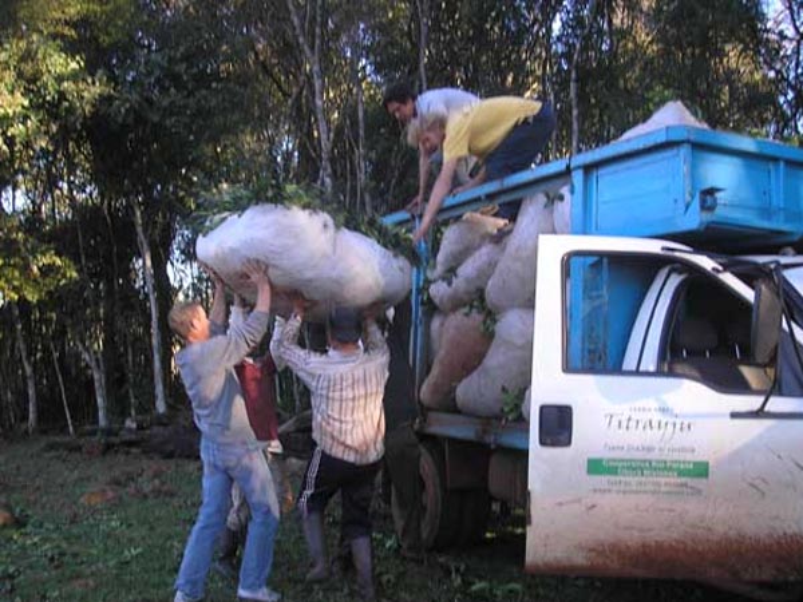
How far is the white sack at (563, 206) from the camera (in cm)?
530.5
